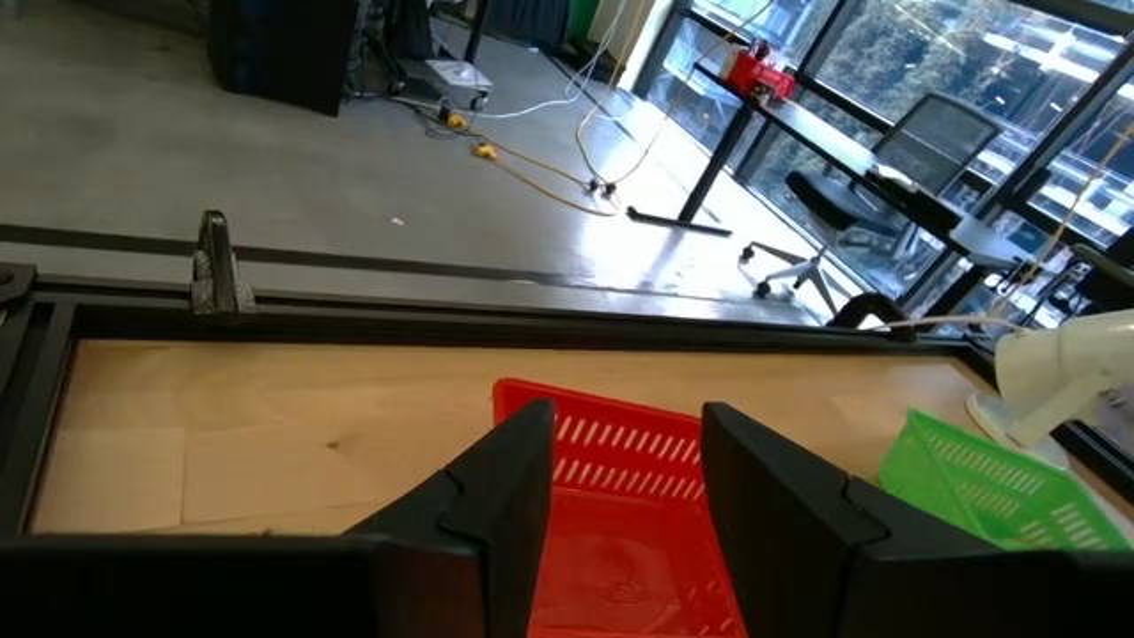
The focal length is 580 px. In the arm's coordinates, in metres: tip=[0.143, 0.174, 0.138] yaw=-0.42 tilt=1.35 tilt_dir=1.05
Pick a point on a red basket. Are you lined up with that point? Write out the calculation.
Red basket: pixel (624, 516)
Going straight down, the gripper lands: below the picture
Gap right in the picture: about 0.087 m
Gap up in the picture: about 0.112 m
Picture right, in the arm's axes = (cos(yaw), sin(yaw)) = (cos(-0.42), sin(-0.42)) = (0.913, -0.408)
Picture up, in the arm's axes = (-sin(yaw), cos(yaw)) = (0.408, 0.913)
Move = gap right * picture right + gap up * picture up = 0.087 * (0.913, -0.408) + 0.112 * (0.408, 0.913) = (0.125, 0.067) m
Goal = tip + move = (0.143, 0.174) + (0.125, 0.067) = (0.268, 0.241) m
Distance to move = sqrt(0.125^2 + 0.067^2) = 0.142 m
Lined up (within 0.02 m)? 0.142 >= 0.02, so no
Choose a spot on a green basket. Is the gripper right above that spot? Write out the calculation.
Green basket: pixel (984, 479)
Going straight down, the gripper lands: below the picture
Gap right in the picture: about 0.378 m
Gap up in the picture: about 0.209 m
Picture right, in the arm's axes = (cos(yaw), sin(yaw)) = (cos(-0.42), sin(-0.42)) = (0.913, -0.408)
Picture up, in the arm's axes = (-sin(yaw), cos(yaw)) = (0.408, 0.913)
Move = gap right * picture right + gap up * picture up = 0.378 * (0.913, -0.408) + 0.209 * (0.408, 0.913) = (0.430, 0.037) m
Goal = tip + move = (0.143, 0.174) + (0.430, 0.037) = (0.573, 0.211) m
Distance to move = sqrt(0.430^2 + 0.037^2) = 0.432 m
Lined up (within 0.02 m)? 0.432 >= 0.02, so no
